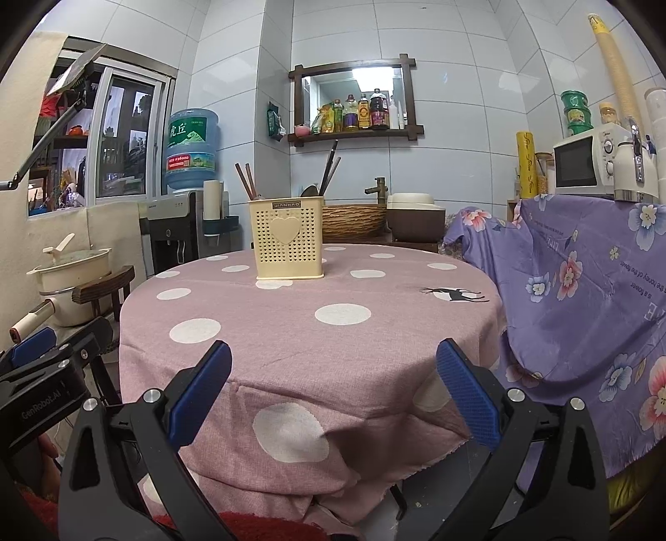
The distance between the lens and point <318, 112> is 1270 millimetres.
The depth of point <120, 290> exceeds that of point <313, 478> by 391 millimetres.
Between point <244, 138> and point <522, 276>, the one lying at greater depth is point <244, 138>.
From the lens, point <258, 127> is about 1064 millimetres away.
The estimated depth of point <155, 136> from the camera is 965 millimetres.
